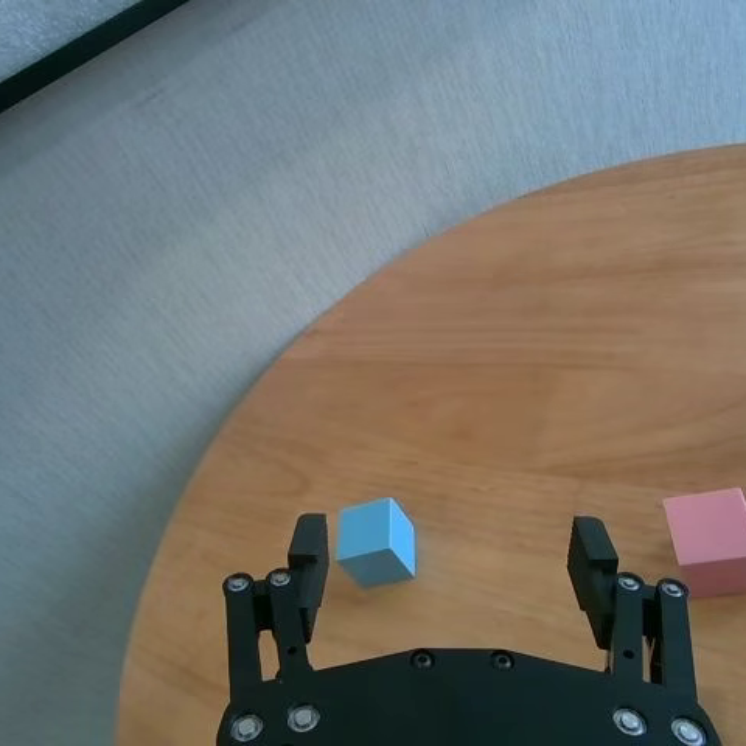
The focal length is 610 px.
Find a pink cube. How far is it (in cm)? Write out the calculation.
Pixel: (715, 543)
Endpoints: (706, 494), (729, 594)
Apparent size = √((729 - 706)² + (594 - 494)²) = 103 px
Physical size ≈ 4.0 cm
Distance = focal length × physical size / apparent size = 610 × 4.0 / 103 = 23.7 cm
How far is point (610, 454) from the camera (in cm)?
31.2
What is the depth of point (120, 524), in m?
0.49
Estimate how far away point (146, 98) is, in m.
0.39
